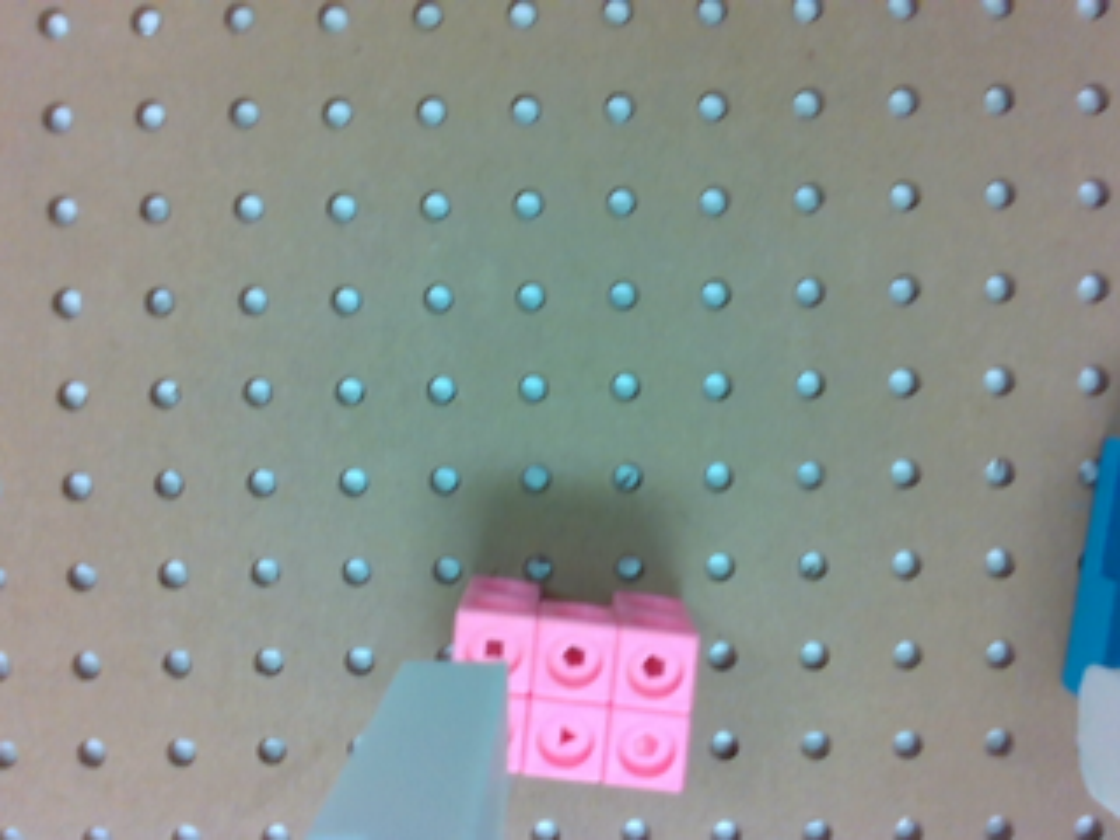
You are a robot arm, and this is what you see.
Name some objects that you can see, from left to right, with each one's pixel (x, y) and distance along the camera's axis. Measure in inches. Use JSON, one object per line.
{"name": "pink toy block", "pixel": [495, 617], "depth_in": 10.2}
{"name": "pink toy block", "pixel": [516, 708], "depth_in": 10.3}
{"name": "pink toy block", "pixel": [561, 740], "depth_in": 10.3}
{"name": "pink toy block", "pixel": [575, 642], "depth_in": 10.2}
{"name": "pink toy block", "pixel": [645, 750], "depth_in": 10.3}
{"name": "pink toy block", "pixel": [659, 642], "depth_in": 10.2}

